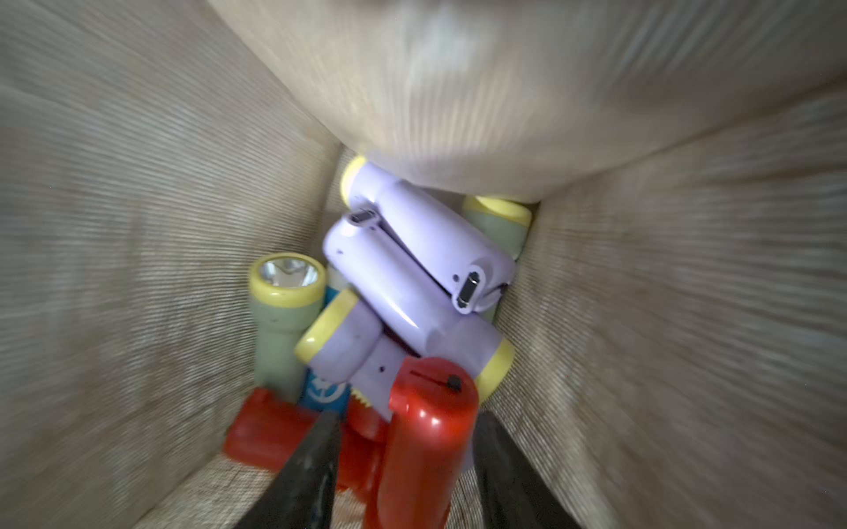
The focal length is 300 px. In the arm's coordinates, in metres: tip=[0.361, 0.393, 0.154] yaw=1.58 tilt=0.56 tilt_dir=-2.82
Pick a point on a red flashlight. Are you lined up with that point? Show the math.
Red flashlight: pixel (431, 439)
Spot straight below the gripper: (423, 404)
Error right in the image ~ 0.003 m
Error up in the image ~ -0.013 m
Image right, in the arm's axes = (cos(yaw), sin(yaw)) = (cos(1.58), sin(1.58)) = (-0.009, 1.000)
Image up, in the arm's axes = (-sin(yaw), cos(yaw)) = (-1.000, -0.009)
Move = error right * image right + error up * image up = 0.003 * (-0.009, 1.000) + (-0.013) * (-1.000, -0.009) = (0.013, 0.003) m
New position = tip + move = (0.361, 0.393) + (0.013, 0.003) = (0.374, 0.396) m
Length of the move = sqrt(0.013**2 + 0.003**2) = 0.013 m
Lined up (within 0.02 m)? 0.013 < 0.02, so yes
